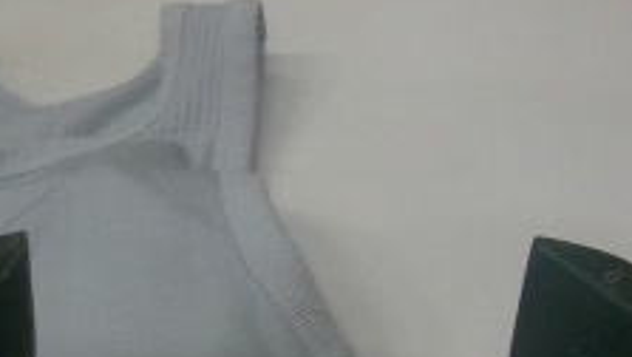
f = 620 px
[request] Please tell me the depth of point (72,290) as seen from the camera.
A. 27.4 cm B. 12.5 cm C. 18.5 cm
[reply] C.
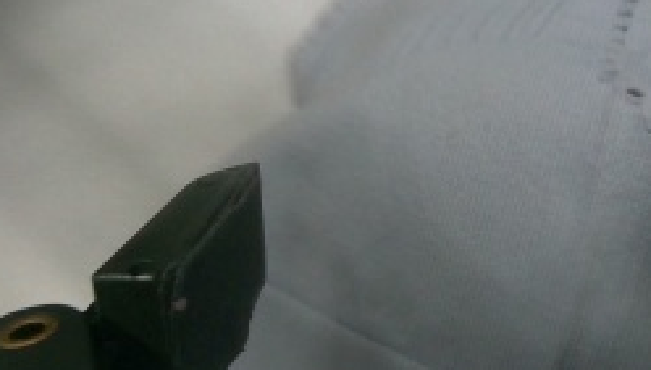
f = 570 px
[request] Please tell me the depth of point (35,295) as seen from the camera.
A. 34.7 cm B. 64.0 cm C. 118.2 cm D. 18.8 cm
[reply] D.
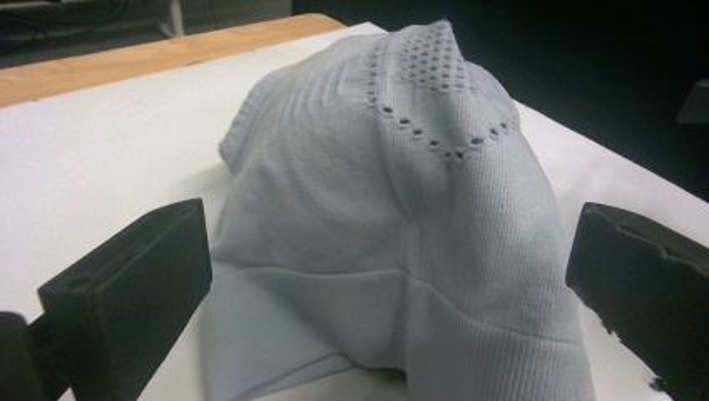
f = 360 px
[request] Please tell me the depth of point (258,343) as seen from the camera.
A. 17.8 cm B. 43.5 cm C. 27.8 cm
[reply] A.
